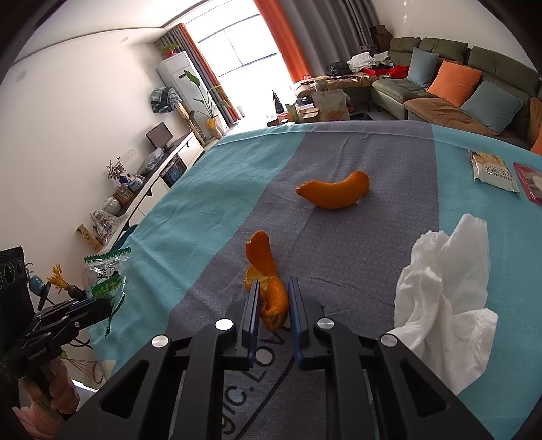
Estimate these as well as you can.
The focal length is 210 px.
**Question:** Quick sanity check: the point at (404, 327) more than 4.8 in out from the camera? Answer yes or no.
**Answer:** No

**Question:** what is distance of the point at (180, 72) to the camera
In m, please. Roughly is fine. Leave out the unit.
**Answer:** 2.26

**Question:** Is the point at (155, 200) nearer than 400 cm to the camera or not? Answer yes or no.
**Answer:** Yes

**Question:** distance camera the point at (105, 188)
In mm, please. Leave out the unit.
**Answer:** 1533

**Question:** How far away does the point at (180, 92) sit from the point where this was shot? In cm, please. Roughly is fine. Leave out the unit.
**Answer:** 242

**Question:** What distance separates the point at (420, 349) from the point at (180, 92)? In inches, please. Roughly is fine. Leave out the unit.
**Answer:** 141

